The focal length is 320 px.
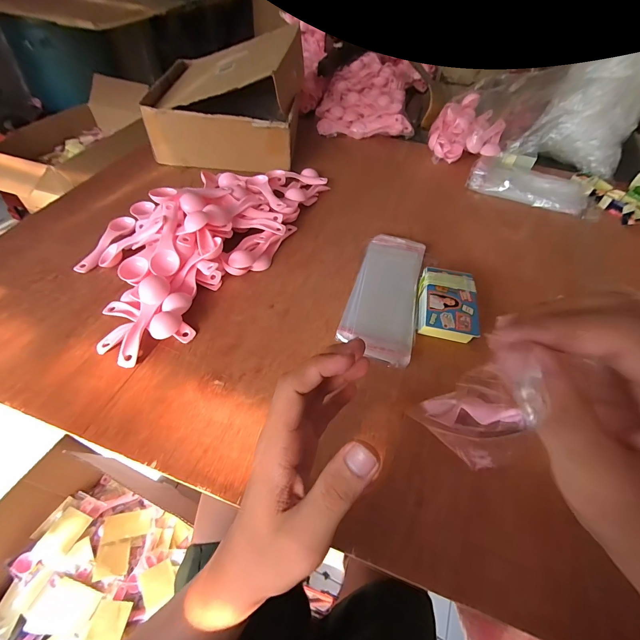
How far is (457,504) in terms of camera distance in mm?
283

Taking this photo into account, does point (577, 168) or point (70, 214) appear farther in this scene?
point (577, 168)

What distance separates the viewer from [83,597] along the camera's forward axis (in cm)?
66.9

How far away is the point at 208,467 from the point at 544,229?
0.622m

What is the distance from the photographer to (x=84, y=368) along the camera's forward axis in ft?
1.136

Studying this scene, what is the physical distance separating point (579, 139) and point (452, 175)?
0.267m

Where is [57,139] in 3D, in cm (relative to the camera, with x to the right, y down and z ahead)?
(-155.8, -107.0, 191.0)

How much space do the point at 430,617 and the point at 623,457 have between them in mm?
512

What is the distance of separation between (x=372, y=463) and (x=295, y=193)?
1.550 ft

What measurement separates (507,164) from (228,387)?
0.699 m

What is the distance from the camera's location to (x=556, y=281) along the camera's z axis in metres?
0.486

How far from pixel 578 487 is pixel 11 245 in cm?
64.4

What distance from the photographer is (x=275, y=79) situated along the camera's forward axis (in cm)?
50.7

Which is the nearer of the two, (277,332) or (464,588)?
(464,588)

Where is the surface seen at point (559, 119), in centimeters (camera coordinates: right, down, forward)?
(41.5, -34.7, 55.7)

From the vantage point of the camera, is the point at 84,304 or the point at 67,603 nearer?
the point at 84,304

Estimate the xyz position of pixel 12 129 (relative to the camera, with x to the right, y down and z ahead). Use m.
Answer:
(-1.636, -1.014, 1.716)

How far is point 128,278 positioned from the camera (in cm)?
39.9

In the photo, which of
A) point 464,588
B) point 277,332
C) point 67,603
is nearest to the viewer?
point 464,588

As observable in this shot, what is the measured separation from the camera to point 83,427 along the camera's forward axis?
30.8cm

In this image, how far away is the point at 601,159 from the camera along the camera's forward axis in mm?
657

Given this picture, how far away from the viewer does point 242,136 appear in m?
0.589

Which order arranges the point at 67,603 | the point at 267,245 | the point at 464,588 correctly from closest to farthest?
the point at 464,588 → the point at 267,245 → the point at 67,603
